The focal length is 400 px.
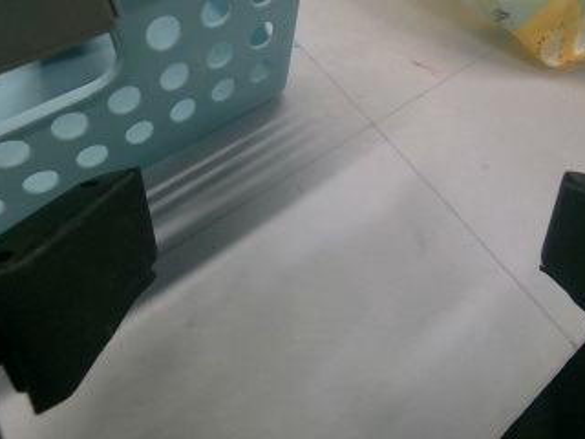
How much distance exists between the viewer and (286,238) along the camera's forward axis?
13.7 cm

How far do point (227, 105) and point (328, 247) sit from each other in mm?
61

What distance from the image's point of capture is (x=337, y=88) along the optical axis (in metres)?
0.165

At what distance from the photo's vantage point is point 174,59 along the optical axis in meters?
0.108

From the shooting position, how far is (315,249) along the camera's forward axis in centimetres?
13.6

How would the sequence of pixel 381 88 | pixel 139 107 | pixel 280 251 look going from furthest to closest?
pixel 381 88
pixel 280 251
pixel 139 107

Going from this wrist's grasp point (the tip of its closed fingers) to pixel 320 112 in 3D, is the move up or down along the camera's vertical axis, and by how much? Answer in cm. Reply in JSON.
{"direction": "up", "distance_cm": 3.8}

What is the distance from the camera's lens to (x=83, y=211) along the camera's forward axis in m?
0.069

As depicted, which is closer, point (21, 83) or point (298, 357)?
point (298, 357)

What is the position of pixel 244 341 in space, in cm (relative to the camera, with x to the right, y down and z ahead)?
(-1.5, 3.7, 12.3)

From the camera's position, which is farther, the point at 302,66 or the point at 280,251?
the point at 302,66

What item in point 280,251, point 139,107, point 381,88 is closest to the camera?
point 139,107

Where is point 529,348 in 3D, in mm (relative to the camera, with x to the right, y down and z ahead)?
(79, 43, 126)

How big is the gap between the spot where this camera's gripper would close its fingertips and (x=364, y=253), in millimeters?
36

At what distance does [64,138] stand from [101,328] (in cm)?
5.8

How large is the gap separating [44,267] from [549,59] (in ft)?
0.669

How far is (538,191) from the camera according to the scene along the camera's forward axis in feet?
0.495

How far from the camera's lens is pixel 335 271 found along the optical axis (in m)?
0.134

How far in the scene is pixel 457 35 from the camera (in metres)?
0.182

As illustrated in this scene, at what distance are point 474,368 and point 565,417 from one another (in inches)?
1.22

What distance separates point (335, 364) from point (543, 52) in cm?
16.3

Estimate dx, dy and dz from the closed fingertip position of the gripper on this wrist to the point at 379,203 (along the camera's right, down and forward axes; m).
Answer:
(0.019, -0.001, 0.038)

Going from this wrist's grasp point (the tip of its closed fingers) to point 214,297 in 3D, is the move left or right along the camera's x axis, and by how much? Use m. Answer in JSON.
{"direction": "left", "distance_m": 0.037}

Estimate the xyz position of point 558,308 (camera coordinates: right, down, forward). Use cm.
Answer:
(9.4, 3.1, 13.2)

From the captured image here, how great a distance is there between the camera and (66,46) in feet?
0.242

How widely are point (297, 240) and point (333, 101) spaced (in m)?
0.063

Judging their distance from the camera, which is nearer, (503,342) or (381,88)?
(503,342)
